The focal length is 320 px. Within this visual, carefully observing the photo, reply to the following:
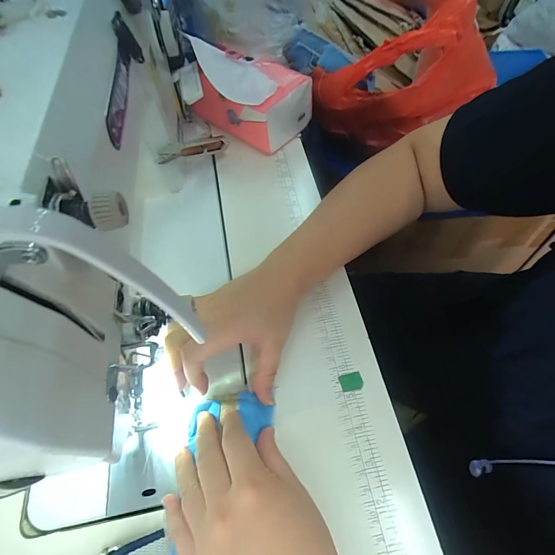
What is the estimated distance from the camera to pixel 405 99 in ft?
1.467

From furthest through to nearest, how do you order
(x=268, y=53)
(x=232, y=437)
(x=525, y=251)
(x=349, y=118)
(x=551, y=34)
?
(x=551, y=34), (x=525, y=251), (x=349, y=118), (x=268, y=53), (x=232, y=437)

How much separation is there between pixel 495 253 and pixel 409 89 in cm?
46.9

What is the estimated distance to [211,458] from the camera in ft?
0.705

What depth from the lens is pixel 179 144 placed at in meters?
0.368

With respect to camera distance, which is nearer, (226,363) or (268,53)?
(226,363)

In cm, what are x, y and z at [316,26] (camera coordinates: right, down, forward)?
(5.7, -36.9, 47.7)

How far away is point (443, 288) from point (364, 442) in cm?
33.0

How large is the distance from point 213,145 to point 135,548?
1.273 ft

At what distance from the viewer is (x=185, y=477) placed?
22.5 cm

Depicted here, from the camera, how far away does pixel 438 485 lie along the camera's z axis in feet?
1.293

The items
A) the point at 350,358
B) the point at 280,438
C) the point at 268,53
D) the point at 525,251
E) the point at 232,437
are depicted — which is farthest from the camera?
the point at 525,251

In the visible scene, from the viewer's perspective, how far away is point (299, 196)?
39.6cm

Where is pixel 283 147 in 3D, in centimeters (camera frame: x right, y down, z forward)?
(0.8, -17.5, 43.7)

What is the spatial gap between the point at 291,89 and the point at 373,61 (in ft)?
0.348

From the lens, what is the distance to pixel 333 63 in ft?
1.410

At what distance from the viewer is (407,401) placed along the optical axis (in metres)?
0.441

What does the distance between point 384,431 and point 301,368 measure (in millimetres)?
83

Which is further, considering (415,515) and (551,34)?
(551,34)

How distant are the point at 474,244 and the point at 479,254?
34 mm

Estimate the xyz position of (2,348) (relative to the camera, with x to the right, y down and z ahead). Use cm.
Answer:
(-7.8, 2.0, 9.3)

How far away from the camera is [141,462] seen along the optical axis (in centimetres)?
26.0

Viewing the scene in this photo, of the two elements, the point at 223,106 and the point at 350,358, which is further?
the point at 223,106
